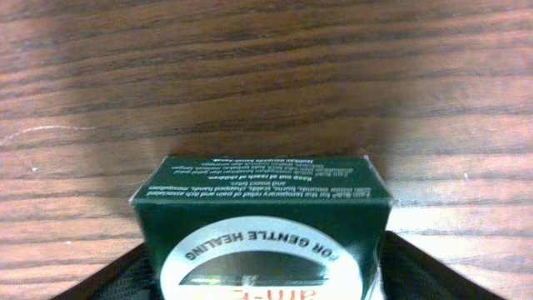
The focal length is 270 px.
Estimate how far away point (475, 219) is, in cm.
9.6
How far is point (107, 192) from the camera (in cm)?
9.6
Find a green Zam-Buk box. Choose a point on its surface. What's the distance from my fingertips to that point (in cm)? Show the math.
Where the fingertips would meet: at (266, 246), depth ≈ 9.5 cm
Green Zam-Buk box: at (263, 226), depth ≈ 6.4 cm
Forward = object depth − fingertip depth = 6.4 − 9.5 = -3.1 cm
Right of the fingertips ≈ 0.0 cm
Down from the fingertips ≈ -1.6 cm
Straight-line distance = √(forward² + right² + down²) = √((-3.1)² + 0.0² + (-1.6)²) = 3.5 cm
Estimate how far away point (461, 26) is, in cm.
7.0
